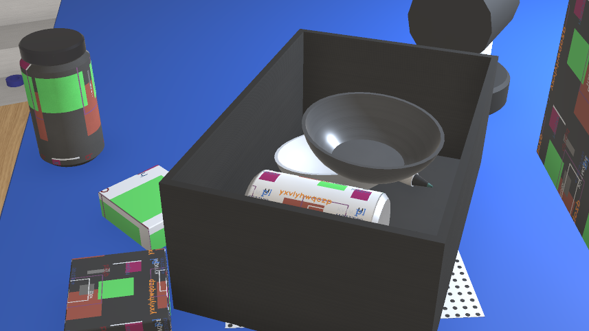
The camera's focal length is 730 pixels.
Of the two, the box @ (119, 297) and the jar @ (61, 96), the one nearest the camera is the box.
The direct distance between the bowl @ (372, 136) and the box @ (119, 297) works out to 0.253 meters.
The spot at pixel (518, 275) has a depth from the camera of 0.607 meters.
